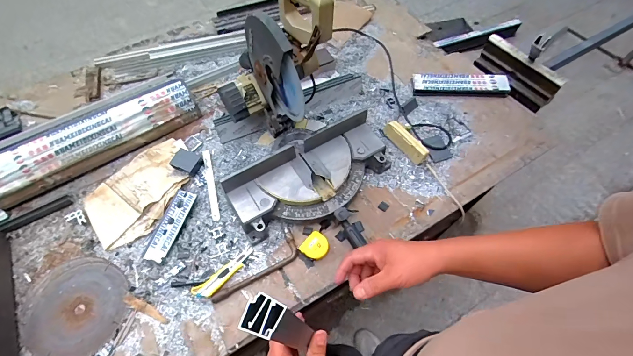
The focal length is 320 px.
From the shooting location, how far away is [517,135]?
1142 millimetres

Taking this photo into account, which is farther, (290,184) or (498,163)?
(498,163)

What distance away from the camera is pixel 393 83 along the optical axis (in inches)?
47.58

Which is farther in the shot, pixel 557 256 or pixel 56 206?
pixel 56 206

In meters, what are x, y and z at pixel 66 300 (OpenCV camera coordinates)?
(-0.628, 0.308, 0.809)

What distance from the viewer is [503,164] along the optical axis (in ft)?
3.44

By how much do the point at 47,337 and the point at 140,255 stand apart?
25.8 cm

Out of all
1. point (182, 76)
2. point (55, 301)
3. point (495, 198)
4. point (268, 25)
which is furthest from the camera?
point (495, 198)

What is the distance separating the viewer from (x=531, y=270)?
46.2cm

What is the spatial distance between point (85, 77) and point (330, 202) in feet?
3.31

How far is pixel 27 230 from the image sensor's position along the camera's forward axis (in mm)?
917

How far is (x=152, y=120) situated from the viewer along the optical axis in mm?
1007

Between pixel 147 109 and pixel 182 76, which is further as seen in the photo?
pixel 182 76

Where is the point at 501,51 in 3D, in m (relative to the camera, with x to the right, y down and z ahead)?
(0.726, -0.498, 1.264)

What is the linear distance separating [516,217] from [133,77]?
1982mm

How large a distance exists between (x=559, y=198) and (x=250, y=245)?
1.85 m

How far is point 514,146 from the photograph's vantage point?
1.10 meters

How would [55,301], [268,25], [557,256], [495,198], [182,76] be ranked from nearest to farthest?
[557,256]
[268,25]
[55,301]
[182,76]
[495,198]

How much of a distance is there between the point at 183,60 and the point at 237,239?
754 mm

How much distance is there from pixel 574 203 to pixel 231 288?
6.484ft

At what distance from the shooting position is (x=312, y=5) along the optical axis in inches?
25.06

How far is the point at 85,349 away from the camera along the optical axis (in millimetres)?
757

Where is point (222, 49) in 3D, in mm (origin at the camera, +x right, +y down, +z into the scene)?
(-364, -496, 1246)
